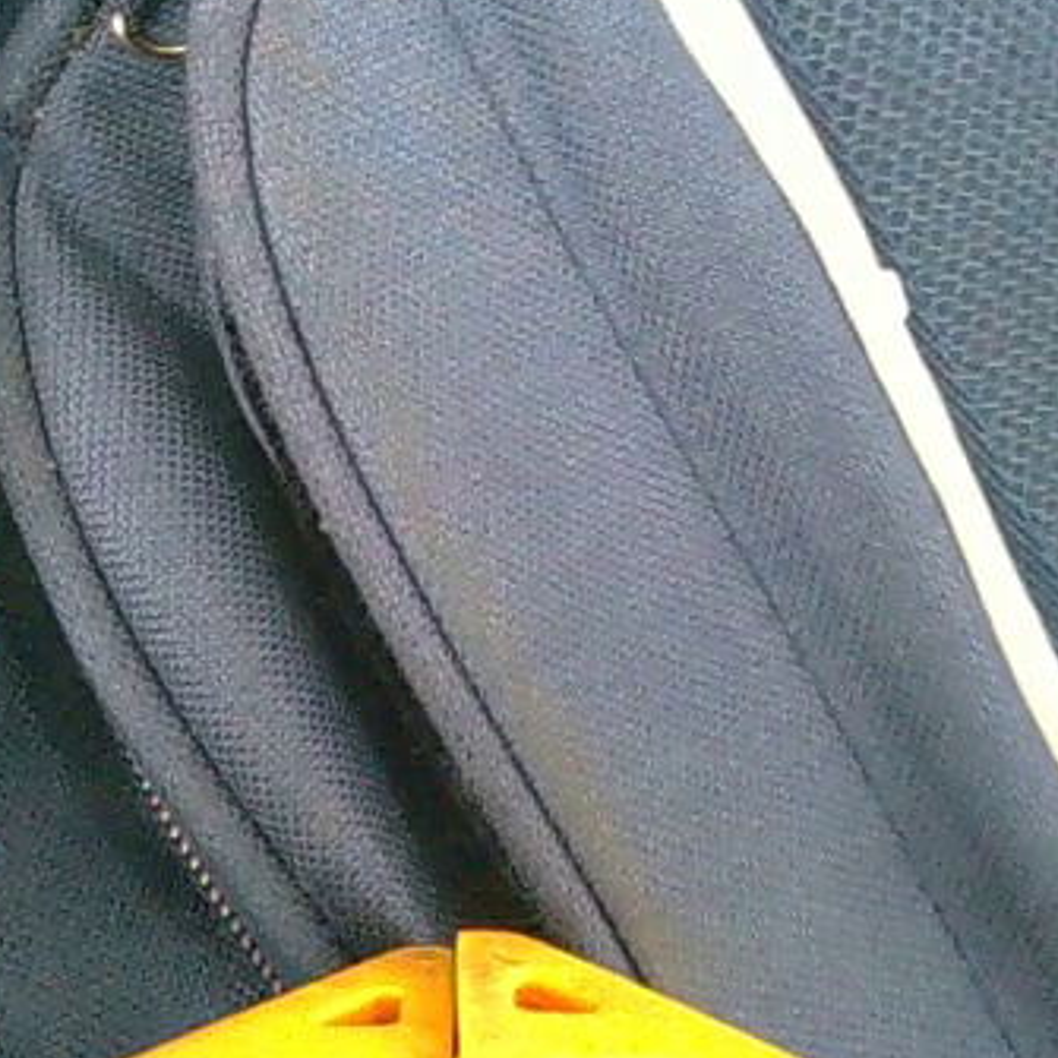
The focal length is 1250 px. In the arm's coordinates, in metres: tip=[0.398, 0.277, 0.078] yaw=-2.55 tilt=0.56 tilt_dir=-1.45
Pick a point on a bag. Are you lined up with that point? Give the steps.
Bag: pixel (683, 393)
Where the gripper would land: (451, 985)
Gap right in the image ≈ 0.022 m
Gap up in the image ≈ 0.048 m
Image right, in the arm's axes = (cos(yaw), sin(yaw)) = (cos(-2.55), sin(-2.55)) = (-0.830, -0.558)
Image up, in the arm's axes = (-sin(yaw), cos(yaw)) = (0.558, -0.830)
Move = gap right × image right + gap up × image up = 0.022 × (-0.830, -0.558) + 0.048 × (0.558, -0.830) = (0.009, -0.052) m
Target = tip + move = (0.398, 0.277) + (0.009, -0.052) = (0.407, 0.225) m
Distance to move = √(0.009² + (-0.052)²) = 0.053 m
Lined up (within 0.02 m)? 0.053 ≥ 0.02, so no
